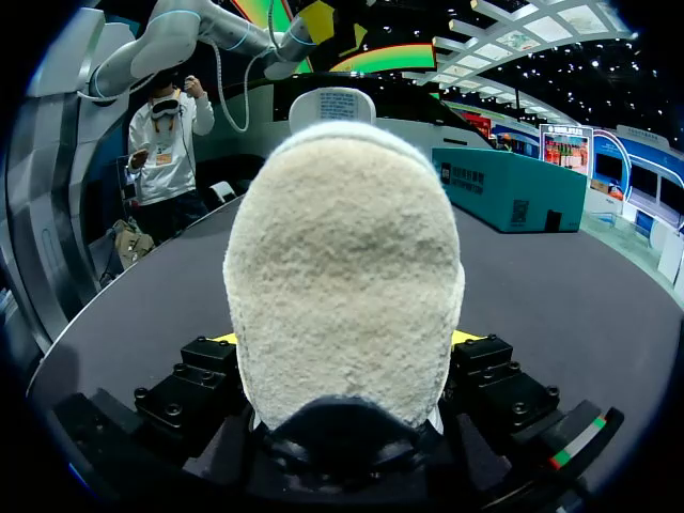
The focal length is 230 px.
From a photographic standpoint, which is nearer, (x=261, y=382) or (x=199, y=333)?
(x=261, y=382)

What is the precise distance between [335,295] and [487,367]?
0.207 feet

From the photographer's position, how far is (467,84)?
3.927 meters

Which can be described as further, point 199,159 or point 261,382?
point 199,159

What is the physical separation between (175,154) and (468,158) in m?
1.229

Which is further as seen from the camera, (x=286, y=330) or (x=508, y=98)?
(x=508, y=98)

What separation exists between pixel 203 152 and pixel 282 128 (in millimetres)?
1078

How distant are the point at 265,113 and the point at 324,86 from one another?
2.425 ft

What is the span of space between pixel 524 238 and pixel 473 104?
5774 mm

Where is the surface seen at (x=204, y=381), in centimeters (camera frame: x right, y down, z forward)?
(-4.6, 4.4, 5.3)

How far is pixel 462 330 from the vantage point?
145 millimetres

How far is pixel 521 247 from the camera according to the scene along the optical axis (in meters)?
0.272

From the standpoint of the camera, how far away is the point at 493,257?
9.82 inches

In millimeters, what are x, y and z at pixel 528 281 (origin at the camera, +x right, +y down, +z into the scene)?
(201, 40, 189)

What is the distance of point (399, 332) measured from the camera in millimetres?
51

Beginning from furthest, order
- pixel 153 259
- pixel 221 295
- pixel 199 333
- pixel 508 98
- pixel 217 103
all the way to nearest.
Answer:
pixel 508 98, pixel 217 103, pixel 153 259, pixel 221 295, pixel 199 333

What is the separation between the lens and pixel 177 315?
0.160m

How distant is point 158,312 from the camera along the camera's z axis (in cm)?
16.0

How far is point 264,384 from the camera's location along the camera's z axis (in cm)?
5.2

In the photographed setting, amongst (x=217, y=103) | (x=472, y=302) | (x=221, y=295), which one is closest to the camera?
(x=472, y=302)

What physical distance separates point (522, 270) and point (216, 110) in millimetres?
3138

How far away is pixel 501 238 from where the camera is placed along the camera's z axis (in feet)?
0.993

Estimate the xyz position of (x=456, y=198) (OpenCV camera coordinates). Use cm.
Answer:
(26.2, -11.4, 48.7)
